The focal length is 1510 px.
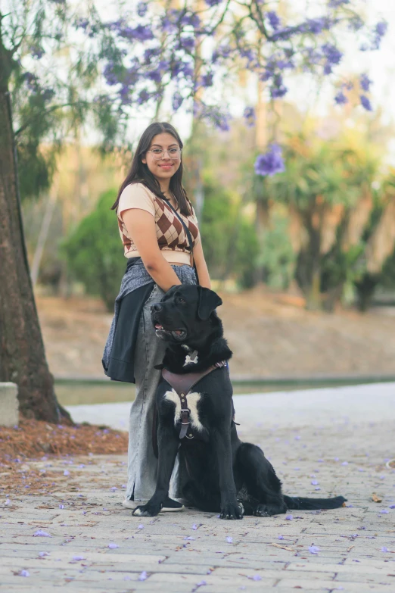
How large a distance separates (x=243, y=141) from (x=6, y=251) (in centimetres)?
5871

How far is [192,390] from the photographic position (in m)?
7.76

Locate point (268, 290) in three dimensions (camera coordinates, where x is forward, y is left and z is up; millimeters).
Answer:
(56414, -2639, 226)

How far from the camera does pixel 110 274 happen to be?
43.0 meters

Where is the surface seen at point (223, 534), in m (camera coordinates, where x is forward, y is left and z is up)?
(7.12, -0.12, -1.12)

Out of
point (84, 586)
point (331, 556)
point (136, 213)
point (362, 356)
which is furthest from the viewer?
point (362, 356)

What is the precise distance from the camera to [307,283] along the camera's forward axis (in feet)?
163

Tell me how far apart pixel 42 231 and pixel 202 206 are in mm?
7345

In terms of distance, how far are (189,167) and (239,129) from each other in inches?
1735

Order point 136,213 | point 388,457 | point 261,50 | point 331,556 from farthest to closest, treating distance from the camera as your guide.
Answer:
1. point 261,50
2. point 388,457
3. point 136,213
4. point 331,556

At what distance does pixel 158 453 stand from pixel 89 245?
35727mm

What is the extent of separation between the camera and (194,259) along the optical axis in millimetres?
8764

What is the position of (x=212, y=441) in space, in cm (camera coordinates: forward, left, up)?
(783, -8, -75)

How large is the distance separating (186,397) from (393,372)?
33.1 meters

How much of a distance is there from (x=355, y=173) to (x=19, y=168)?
110 feet

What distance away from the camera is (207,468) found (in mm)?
8113

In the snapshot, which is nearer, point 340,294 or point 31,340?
point 31,340

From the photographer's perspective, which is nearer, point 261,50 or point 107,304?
point 261,50

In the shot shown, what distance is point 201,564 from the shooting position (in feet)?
19.6

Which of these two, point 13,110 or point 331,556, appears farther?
point 13,110

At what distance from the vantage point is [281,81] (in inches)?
577

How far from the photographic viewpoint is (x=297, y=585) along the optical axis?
5.48 meters

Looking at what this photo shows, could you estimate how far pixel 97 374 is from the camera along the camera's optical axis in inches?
1457
